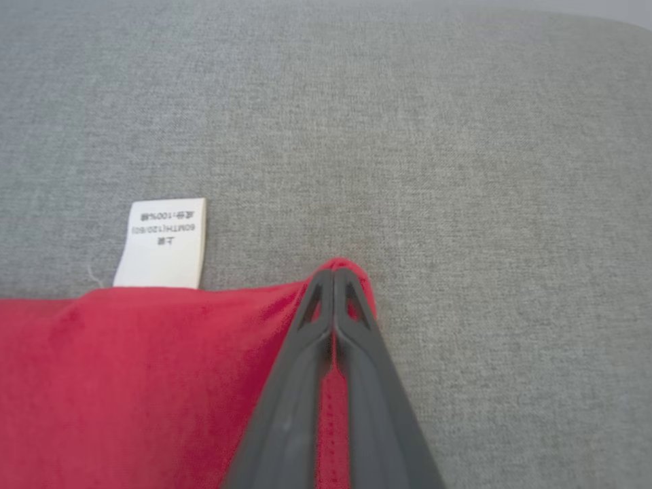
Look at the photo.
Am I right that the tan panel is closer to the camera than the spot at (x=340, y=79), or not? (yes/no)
I can't answer that: there isn't a tan panel in the photo.
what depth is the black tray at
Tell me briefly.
I can't see the black tray here.
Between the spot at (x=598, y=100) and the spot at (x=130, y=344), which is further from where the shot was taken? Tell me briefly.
The spot at (x=598, y=100) is further.
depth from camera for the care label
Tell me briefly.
About 12 cm from the camera.
